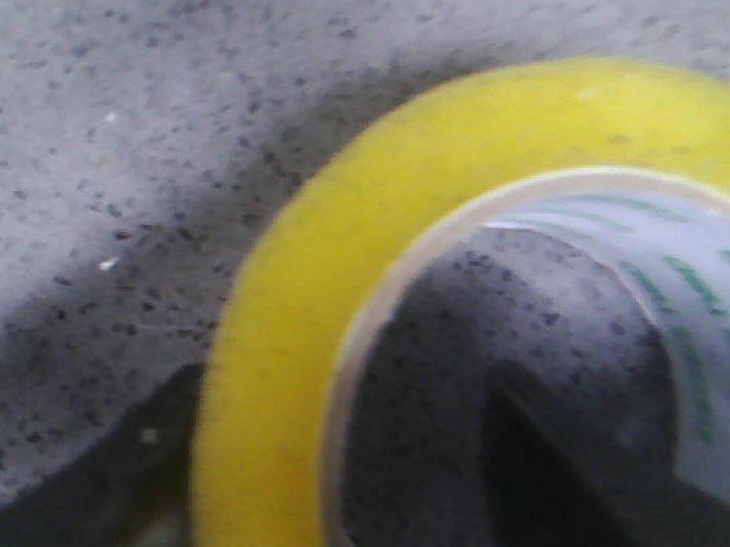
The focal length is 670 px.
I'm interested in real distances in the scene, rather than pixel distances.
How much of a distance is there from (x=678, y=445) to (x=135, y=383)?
0.350ft

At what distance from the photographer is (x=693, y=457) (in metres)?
0.133

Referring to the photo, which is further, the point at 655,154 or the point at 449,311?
the point at 449,311

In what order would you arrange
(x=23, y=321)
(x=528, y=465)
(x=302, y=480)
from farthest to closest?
(x=23, y=321) > (x=528, y=465) > (x=302, y=480)

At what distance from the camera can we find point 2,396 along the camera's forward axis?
4.75 inches

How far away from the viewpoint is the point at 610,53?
14.1 centimetres

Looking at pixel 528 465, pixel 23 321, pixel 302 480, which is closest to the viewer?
pixel 302 480

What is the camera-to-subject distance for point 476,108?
85 millimetres

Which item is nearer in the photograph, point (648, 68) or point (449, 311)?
point (648, 68)

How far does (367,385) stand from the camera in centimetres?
13.1

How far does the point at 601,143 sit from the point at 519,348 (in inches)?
2.32

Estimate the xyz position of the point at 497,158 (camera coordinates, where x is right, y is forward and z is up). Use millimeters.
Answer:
(16, 83, 14)

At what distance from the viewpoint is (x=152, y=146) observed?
4.98 inches

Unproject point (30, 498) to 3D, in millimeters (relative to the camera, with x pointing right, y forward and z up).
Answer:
(-31, 63, -21)

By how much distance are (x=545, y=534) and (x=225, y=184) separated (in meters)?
0.081

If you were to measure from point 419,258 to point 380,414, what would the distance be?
0.190 feet

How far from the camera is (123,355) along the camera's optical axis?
12.4 cm

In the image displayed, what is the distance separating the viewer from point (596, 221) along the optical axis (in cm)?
11.7

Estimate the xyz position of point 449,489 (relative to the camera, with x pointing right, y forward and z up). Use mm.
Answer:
(16, 133, -42)

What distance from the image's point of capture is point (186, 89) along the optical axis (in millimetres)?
128

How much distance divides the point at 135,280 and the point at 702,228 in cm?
9.6

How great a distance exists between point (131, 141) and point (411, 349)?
0.219ft

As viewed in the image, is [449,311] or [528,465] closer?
[528,465]
